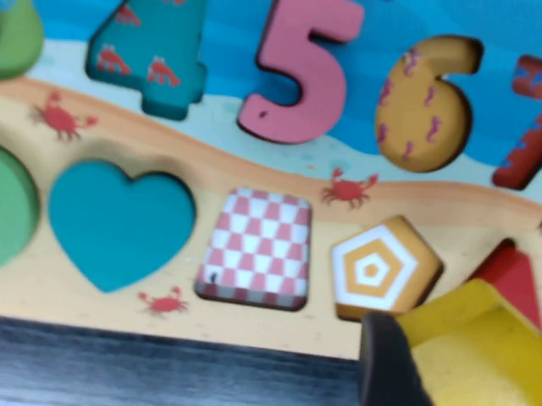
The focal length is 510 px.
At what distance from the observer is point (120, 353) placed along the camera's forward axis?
15.3cm

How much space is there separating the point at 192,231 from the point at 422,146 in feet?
0.240

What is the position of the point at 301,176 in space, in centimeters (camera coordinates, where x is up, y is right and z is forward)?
(1.0, 1.1, 14.7)

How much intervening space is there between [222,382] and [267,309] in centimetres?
2.8

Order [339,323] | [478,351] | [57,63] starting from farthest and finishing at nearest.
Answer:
[339,323]
[57,63]
[478,351]

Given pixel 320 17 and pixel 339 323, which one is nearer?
pixel 320 17

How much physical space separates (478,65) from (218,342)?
11.2cm

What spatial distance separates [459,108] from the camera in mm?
154

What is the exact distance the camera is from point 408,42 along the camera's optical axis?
143mm

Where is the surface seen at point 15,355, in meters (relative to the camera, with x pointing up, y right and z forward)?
(-0.042, -0.071, 0.148)

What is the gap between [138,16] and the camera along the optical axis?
0.442ft

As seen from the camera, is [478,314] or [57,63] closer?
[478,314]

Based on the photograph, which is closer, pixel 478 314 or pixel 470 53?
pixel 478 314

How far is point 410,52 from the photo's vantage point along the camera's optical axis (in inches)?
5.81

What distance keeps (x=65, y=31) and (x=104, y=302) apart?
0.241 ft

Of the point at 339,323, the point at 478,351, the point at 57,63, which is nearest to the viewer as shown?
the point at 478,351

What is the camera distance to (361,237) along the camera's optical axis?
0.156 meters

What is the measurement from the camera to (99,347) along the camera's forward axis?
0.497 ft

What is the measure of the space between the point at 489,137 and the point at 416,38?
0.038 m

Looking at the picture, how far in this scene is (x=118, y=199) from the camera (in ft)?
0.441

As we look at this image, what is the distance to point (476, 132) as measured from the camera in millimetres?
153

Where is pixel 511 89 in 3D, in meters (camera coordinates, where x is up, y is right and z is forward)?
(0.035, 0.073, 0.152)
